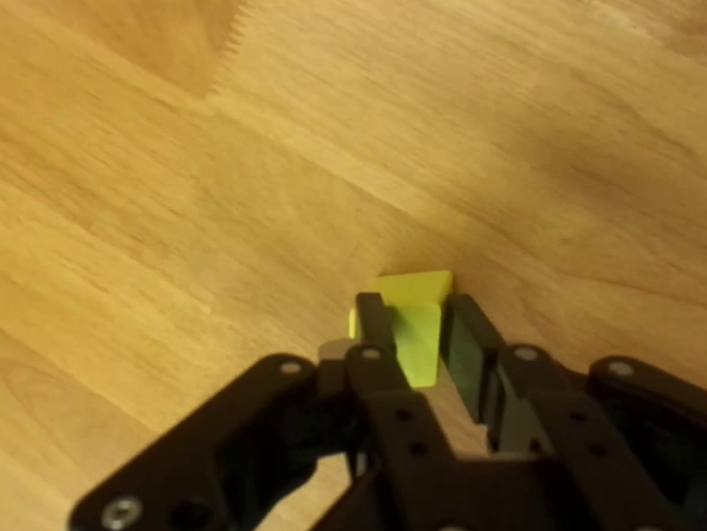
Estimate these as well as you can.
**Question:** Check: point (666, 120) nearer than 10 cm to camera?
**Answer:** no

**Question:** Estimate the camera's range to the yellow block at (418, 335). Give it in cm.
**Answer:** 17.4 cm

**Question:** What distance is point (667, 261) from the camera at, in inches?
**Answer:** 7.1 in

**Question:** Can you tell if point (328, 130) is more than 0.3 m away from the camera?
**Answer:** no

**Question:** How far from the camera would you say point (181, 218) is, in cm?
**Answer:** 22.4 cm

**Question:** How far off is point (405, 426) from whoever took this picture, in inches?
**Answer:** 3.7 in

